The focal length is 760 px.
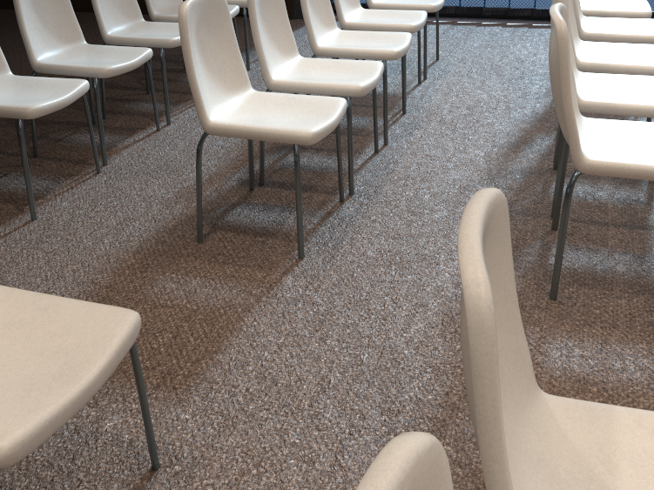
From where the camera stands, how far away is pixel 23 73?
5178 mm

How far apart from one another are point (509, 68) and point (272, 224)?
8.81ft

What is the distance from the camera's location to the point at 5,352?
1.56m

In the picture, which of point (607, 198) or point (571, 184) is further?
point (607, 198)

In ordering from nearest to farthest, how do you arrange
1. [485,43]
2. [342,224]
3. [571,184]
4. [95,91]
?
[571,184] < [342,224] < [95,91] < [485,43]

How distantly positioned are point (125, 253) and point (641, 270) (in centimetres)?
184

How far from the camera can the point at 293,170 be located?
354cm

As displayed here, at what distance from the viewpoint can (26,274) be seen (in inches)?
107

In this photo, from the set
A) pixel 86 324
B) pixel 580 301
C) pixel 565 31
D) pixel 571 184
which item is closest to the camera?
pixel 86 324

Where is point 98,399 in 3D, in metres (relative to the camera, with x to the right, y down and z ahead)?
(-0.62, 0.42, 2.13)

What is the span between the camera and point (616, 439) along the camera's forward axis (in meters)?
1.32

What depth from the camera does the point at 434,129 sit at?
4.01 m

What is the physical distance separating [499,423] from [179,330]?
160 cm

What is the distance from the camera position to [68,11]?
3.80 meters

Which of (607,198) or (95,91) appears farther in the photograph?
(95,91)

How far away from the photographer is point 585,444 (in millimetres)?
1318

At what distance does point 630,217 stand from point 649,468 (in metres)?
1.98

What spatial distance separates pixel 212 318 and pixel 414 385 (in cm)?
69

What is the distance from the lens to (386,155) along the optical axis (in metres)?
3.69

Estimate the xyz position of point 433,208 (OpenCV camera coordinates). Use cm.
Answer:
(43, -15, 316)

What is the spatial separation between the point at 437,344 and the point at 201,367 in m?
0.70

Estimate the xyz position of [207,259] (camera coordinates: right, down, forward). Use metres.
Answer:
(-0.44, 0.05, 2.81)
